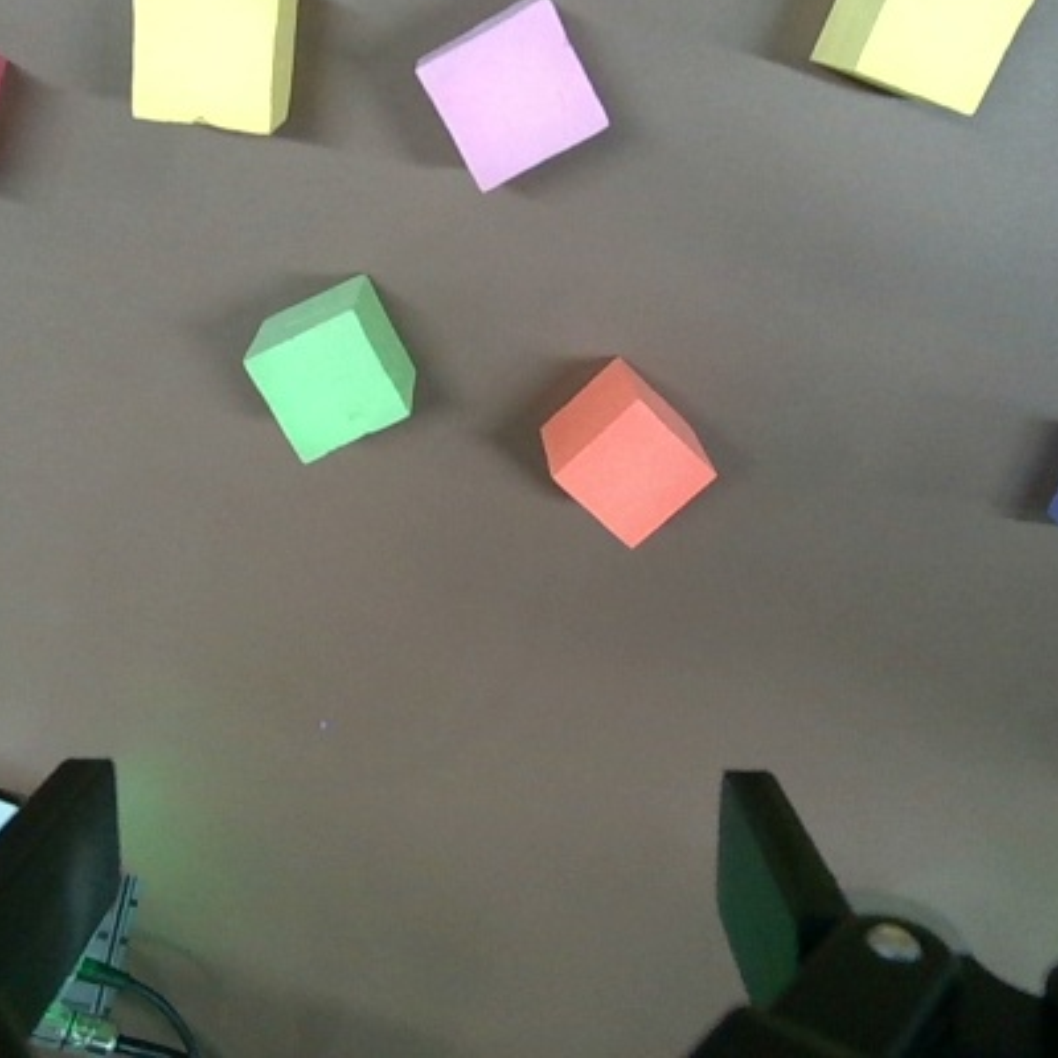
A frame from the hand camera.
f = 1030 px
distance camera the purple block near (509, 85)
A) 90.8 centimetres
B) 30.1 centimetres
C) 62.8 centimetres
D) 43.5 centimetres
D
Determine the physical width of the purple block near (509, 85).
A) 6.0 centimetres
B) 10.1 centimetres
A
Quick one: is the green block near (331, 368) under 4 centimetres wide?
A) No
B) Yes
A
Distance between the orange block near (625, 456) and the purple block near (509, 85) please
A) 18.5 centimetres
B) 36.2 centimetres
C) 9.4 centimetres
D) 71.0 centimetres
A
